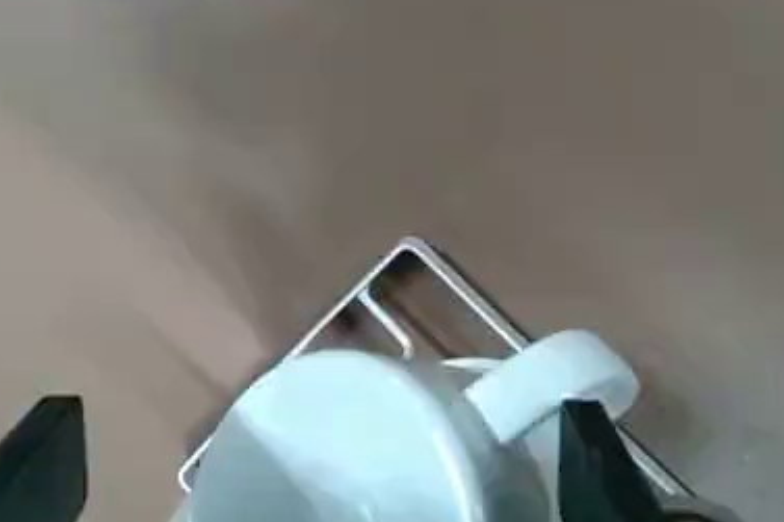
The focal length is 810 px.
What lateral correction lines the TCP up with the white cup?
=> right by 0.009 metres
What's the tool-frame vertical offset between the gripper's line and the white cup?
=> down by 0.008 metres
Checking: how far is the white cup from my camera right now?
1: 0.038 metres
2: 0.138 metres
3: 0.020 metres
4: 0.073 metres
=> 2
